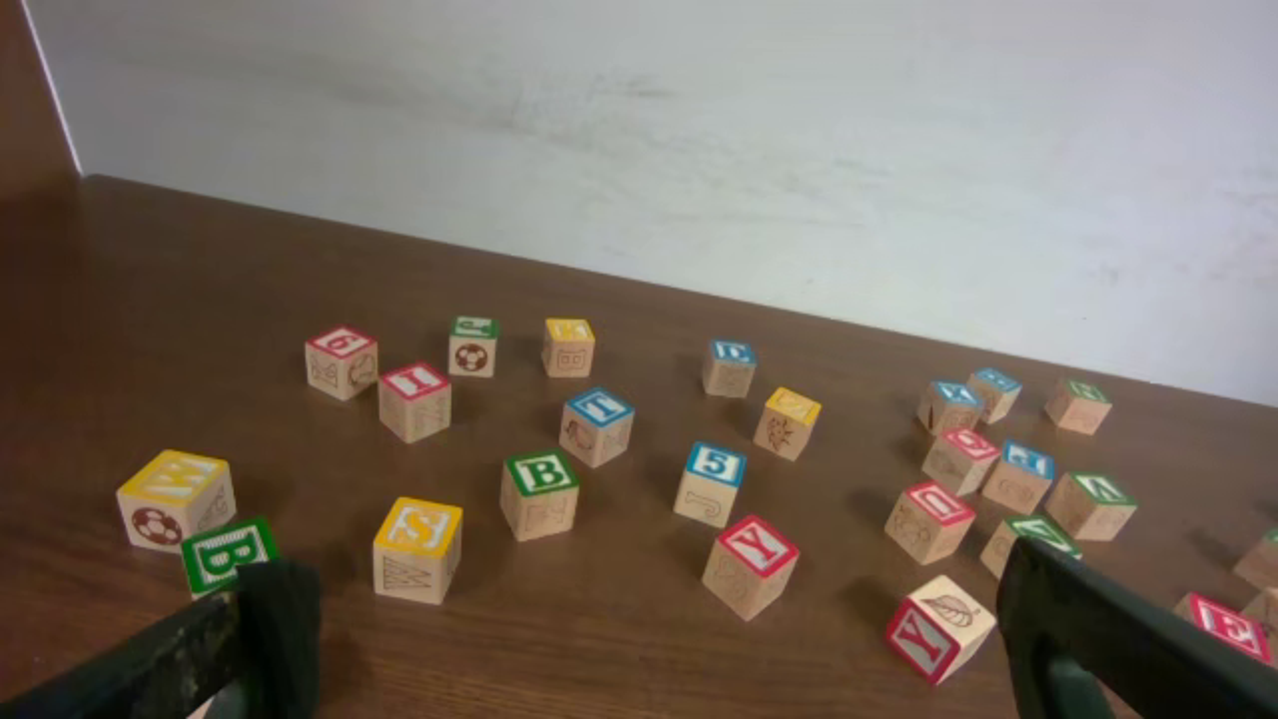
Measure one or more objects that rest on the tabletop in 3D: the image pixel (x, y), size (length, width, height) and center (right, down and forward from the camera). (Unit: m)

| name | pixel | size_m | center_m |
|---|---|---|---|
| wooden alphabet block | [751, 564] | [0.032, 0.029, 0.031] | [0.053, 0.102, 0.311] |
| wooden alphabet block | [540, 492] | [0.033, 0.029, 0.031] | [-0.052, 0.070, 0.328] |

